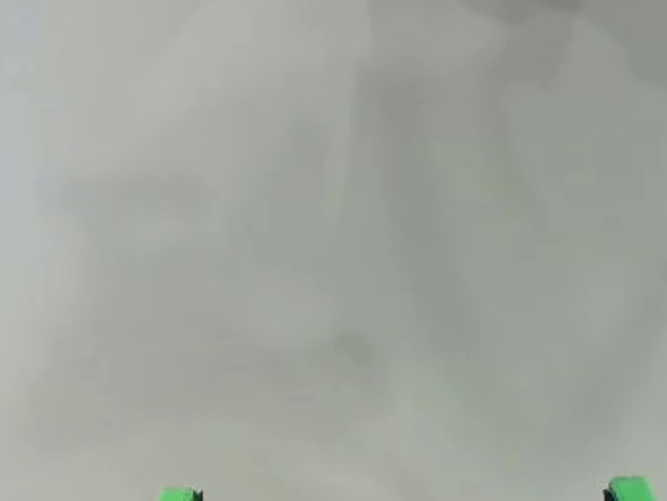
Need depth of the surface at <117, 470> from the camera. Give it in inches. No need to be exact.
13 in
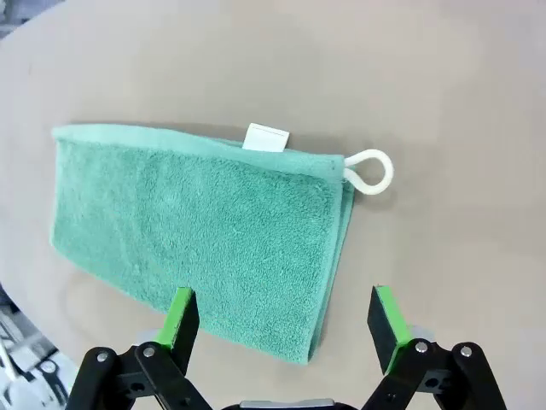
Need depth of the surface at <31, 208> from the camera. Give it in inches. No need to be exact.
15 in
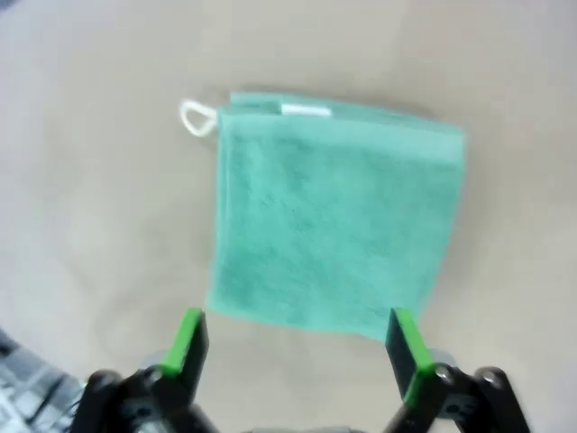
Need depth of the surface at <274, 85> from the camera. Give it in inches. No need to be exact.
9 in
